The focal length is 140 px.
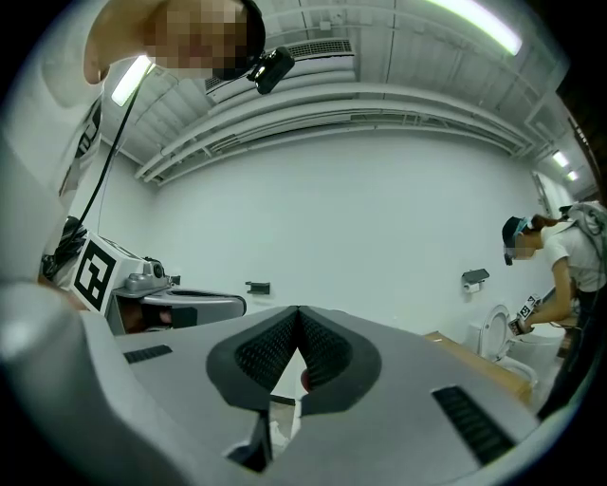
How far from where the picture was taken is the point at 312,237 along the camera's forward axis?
3.564 ft

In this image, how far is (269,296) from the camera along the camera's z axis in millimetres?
1047

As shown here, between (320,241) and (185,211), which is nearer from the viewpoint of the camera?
(320,241)

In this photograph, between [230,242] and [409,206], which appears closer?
[409,206]

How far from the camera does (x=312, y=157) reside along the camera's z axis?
1.271 meters

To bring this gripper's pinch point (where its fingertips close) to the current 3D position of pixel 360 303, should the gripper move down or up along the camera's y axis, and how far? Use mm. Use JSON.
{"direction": "down", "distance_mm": 393}

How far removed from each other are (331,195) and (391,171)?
1.961ft

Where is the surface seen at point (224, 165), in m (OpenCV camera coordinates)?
(-0.937, -0.897, 1.520)

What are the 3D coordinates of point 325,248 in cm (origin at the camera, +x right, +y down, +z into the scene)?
(18.3, 6.8, 104.6)

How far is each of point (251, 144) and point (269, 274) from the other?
1.403 metres

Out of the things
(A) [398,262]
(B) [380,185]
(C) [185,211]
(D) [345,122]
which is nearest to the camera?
(A) [398,262]

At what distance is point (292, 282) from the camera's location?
3.406 ft

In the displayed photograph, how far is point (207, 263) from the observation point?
1.244m

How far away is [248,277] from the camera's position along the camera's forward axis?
112.1 cm

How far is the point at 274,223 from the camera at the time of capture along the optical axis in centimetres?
118.3

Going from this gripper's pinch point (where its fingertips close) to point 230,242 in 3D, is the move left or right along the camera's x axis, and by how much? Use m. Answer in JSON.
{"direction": "left", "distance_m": 0.634}

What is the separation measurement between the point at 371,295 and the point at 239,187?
1.531m

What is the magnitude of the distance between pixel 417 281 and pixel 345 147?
51.87 inches

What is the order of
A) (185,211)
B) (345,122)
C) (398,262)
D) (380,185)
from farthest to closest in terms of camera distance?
(185,211)
(345,122)
(380,185)
(398,262)

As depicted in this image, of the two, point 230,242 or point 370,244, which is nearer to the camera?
point 370,244

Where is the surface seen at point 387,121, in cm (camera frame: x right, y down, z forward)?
(90.5, -122.6, 111.7)

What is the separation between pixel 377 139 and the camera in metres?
1.179

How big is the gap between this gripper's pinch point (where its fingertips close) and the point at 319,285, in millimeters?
940

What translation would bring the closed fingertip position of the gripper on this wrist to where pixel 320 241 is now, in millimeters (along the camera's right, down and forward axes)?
(150, -33, 961)

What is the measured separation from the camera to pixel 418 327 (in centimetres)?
75.8

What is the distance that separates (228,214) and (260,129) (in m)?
0.970

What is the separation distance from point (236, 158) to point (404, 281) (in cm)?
206.9
